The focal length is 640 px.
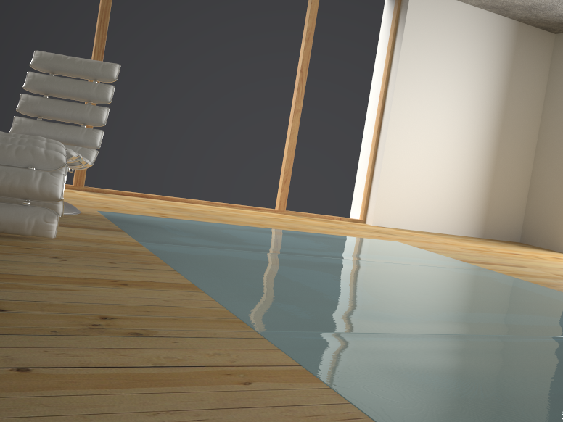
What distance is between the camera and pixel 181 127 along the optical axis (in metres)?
5.64

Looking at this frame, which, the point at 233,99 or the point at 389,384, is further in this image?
the point at 233,99

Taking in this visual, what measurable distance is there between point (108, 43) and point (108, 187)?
1195 mm

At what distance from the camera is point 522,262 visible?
5.16 m

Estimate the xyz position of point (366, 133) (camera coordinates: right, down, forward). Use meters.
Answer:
(0.86, -0.79, 6.49)

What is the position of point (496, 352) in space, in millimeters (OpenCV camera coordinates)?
(706, 465, 2114)

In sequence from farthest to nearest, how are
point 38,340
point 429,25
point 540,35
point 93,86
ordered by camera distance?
point 540,35 > point 429,25 > point 93,86 > point 38,340

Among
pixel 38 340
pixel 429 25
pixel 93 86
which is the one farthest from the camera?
pixel 429 25

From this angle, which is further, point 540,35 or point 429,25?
point 540,35

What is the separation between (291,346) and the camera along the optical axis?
1.83 m

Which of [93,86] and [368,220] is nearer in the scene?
[93,86]

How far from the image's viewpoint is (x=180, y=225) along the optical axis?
13.5ft

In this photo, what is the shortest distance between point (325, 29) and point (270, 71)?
2.36ft

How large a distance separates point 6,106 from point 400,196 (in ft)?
12.4

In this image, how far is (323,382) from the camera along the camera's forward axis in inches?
61.8

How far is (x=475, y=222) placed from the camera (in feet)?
23.3

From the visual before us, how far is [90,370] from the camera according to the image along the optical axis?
141 cm

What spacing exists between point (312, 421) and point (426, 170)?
5642 mm

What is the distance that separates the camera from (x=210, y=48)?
5653 mm

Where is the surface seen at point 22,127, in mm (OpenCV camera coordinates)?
(-1618, -520, 4040)

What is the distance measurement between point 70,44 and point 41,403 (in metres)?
4.46

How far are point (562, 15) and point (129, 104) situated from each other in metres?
4.47

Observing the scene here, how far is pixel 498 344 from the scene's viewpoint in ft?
7.35
